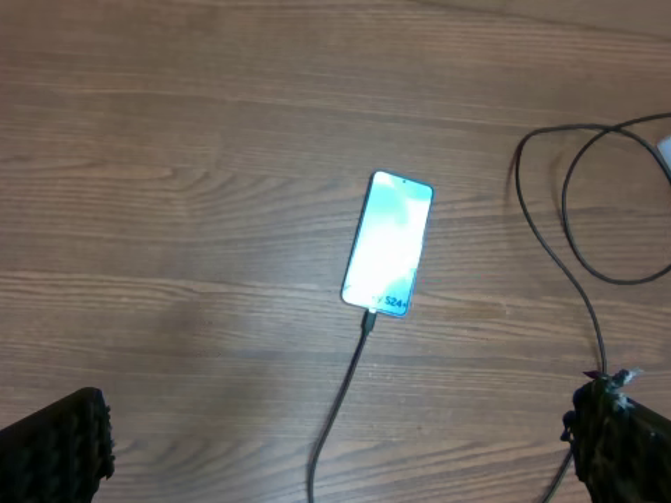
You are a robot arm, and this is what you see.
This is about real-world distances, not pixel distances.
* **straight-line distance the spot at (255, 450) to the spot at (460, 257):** 12.2 inches
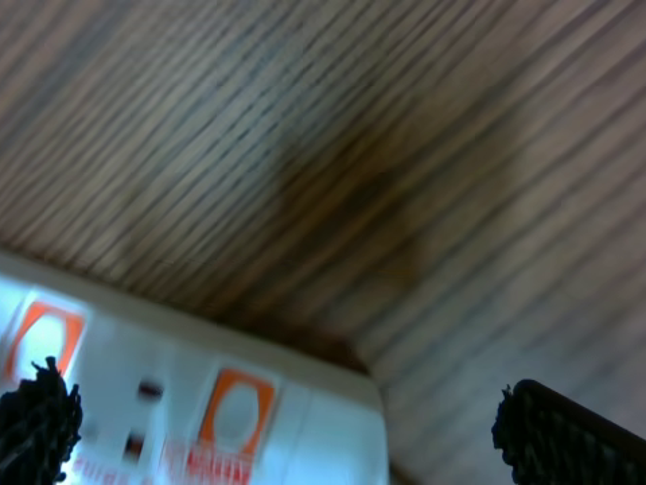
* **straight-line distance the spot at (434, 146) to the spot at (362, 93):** 1.0 inches
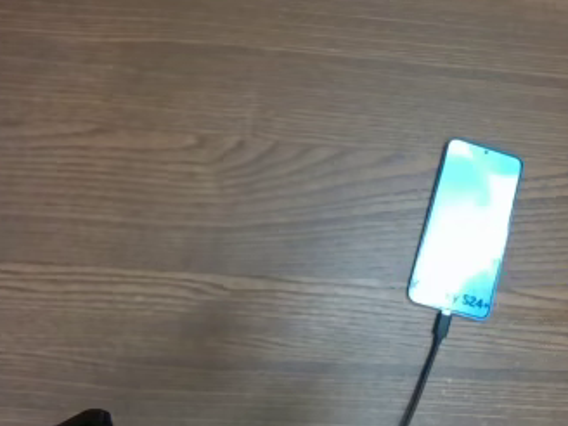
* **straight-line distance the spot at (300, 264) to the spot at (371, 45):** 8.7 inches
